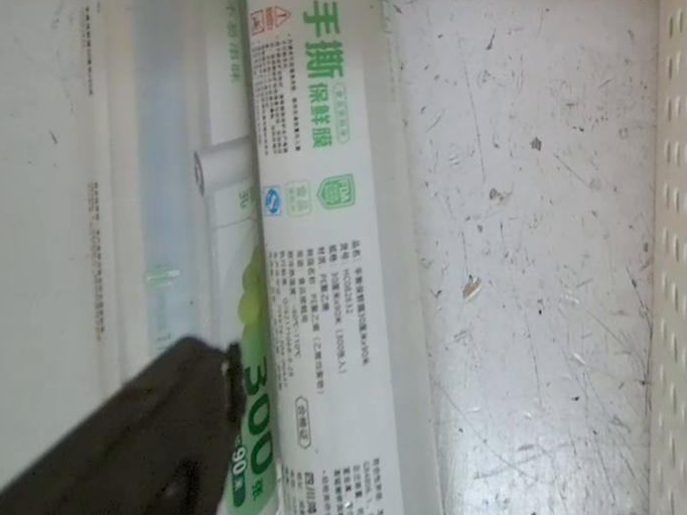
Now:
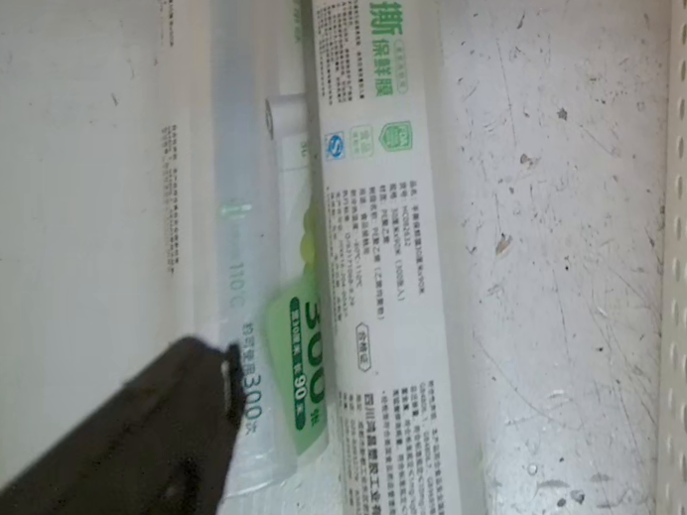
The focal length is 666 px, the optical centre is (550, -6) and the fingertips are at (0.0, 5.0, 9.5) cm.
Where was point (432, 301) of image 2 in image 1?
[377, 371]
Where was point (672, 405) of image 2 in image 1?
[652, 463]
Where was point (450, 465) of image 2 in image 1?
out of view
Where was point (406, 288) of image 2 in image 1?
[348, 359]
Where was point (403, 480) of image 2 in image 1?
out of view
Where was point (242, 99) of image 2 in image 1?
[169, 152]
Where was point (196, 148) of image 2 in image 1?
[118, 208]
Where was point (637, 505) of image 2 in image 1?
out of view
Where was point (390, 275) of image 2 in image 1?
[330, 345]
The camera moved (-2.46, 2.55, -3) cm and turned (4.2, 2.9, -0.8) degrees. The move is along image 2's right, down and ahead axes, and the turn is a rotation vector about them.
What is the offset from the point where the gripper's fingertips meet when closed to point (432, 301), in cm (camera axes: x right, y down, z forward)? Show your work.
Match in image 1: (377, 371)
Lens distortion: small
With the camera's turn undone = (377, 371) rotated by (-4.2, -2.9, 0.8) degrees = (326, 442)
Parallax in y = 442 − 301 = 141 px
Pixels from centre = 442 − (-6) = 448 px
Depth = (focal length × move down − pixels from centre × move ahead) ÷ parallax = (666 × 2.55 − 448 × (-3)) ÷ 141 = (1698.3 − (-1344)) ÷ 141 = 3042.3 ÷ 141 = 21.6 cm
Right of the camera ≈ -3.8 cm
Down from the camera ≈ 9.3 cm
From the fingertips = (right, down, depth) − fingertips = (-3.8, 9.3, 21.6) − (0.0, 5.0, 9.5) = (-3.8, 4.3, 12.1) cm
Between the fingers? no
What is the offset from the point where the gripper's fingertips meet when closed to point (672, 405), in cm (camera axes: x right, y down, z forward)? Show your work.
Match in image 1: (652, 463)
Lens distortion: small
With the camera's turn undone = (652, 463) rotated by (-4.2, -2.9, 0.8) degrees = (615, 538)
Parallax in y = 538 − 405 = 133 px
Pixels from centre = 538 − (-6) = 544 px
Depth = (focal length × move down − pixels from centre × move ahead) ÷ parallax = (666 × 2.55 − 544 × (-3)) ÷ 133 = (1698.3 − (-1632)) ÷ 133 = 3330.3 ÷ 133 = 25.0 cm
Right of the camera ≈ 4.6 cm
Down from the camera ≈ 14.5 cm
From the fingertips = (right, down, depth) − fingertips = (4.6, 14.5, 25.0) − (0.0, 5.0, 9.5) = (4.6, 9.5, 15.5) cm
Between the fingers? no
